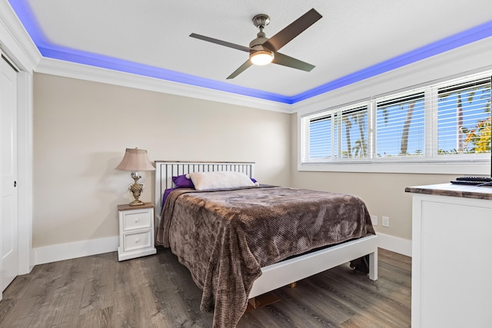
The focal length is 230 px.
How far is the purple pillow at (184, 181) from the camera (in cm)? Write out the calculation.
Endpoints: (172, 181), (192, 181)
Physical span: about 26.1 cm
Apparent span = 192 - 172 = 20 px
Distance = focal length * physical span / apparent span = 230 * 26.1 / 20 = 300.1 cm
